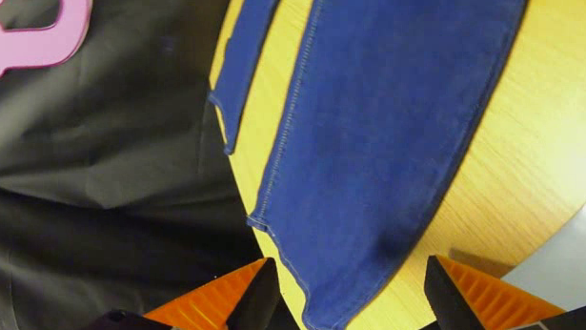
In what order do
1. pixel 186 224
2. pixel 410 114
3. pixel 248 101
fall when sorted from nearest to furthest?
pixel 410 114
pixel 248 101
pixel 186 224

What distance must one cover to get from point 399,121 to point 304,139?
10.7 centimetres

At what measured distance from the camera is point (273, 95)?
339 mm

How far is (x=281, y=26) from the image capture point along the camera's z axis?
1.068 feet

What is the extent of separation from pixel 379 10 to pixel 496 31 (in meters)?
0.086

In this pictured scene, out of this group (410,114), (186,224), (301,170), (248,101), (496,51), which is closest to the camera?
(496,51)

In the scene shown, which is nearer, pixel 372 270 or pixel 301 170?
pixel 372 270

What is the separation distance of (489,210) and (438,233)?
3.2 cm

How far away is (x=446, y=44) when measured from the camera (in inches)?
4.80

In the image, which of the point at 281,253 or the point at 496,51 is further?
the point at 281,253

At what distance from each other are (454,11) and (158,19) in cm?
56.3

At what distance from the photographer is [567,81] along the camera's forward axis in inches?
2.94

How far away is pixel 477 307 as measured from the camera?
79mm

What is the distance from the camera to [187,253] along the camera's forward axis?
0.670 metres

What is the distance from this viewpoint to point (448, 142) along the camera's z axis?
12.8 cm

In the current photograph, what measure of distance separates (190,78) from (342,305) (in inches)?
23.28

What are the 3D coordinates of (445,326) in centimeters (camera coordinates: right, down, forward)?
(5.5, 7.4, 9.2)

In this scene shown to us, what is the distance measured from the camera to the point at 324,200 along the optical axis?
8.81 inches

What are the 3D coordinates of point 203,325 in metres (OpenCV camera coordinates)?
(-0.032, 0.059, 0.084)

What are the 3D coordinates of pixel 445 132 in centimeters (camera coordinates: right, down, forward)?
(7.1, -1.7, 12.9)

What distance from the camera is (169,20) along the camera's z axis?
50.4 cm

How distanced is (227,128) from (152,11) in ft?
1.010

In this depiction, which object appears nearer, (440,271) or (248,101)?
(440,271)
